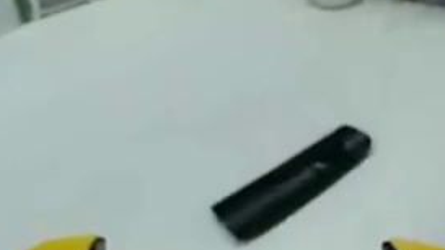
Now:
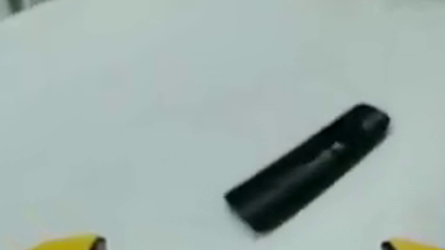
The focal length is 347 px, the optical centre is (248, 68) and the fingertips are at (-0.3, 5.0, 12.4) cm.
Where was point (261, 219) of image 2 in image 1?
[245, 229]
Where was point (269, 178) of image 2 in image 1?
[255, 192]
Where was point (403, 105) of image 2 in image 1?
[391, 127]
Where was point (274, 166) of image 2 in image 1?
[260, 181]
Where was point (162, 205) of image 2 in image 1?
[156, 214]
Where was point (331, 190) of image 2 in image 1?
[313, 205]
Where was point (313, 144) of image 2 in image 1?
[297, 162]
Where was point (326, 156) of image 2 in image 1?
[308, 173]
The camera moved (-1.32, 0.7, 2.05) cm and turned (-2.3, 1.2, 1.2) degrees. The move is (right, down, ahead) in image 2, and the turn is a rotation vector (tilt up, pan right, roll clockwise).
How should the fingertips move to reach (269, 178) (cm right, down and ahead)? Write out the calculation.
Match in image 1: (255, 192)
Lens distortion: small
Corrected for the turn = (255, 192) rotated by (2.3, -1.2, -1.2) degrees = (250, 176)
Shift in x = 250 - 269 = -19 px
Pixels from centre = 250 - 248 = 2 px
Depth = (focal length * move right - pixels from centre * move ahead) / shift = (347 * (-1.32) - 2 * 2.05) / (-19) = (-458.04 - 4.1) / (-19) = -462.14 / (-19) = 24.3 cm
Right of the camera ~ 1.6 cm
Down from the camera ~ 8.0 cm
Offset = (right, down, depth) - fingertips = (1.6, 8.0, 24.3) - (-0.3, 5.0, 12.4) = (1.9, 3.0, 11.9) cm
Would closing now pinch that exact spot? no
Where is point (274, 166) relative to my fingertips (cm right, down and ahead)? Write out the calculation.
Match in image 1: (260, 181)
Lens distortion: small
Corrected for the turn = (260, 181) rotated by (2.3, -1.2, -1.2) degrees = (255, 166)
Shift in x = 255 - 274 = -19 px
Pixels from centre = 255 - 248 = 7 px
Depth = (focal length * move right - pixels from centre * move ahead) / shift = (347 * (-1.32) - 7 * 2.05) / (-19) = (-458.04 - 14.35) / (-19) = -472.39 / (-19) = 24.9 cm
Right of the camera ~ 2.0 cm
Down from the camera ~ 7.1 cm
Offset = (right, down, depth) - fingertips = (2.0, 7.1, 24.9) - (-0.3, 5.0, 12.4) = (2.3, 2.1, 12.5) cm
Would closing now pinch that exact spot? no
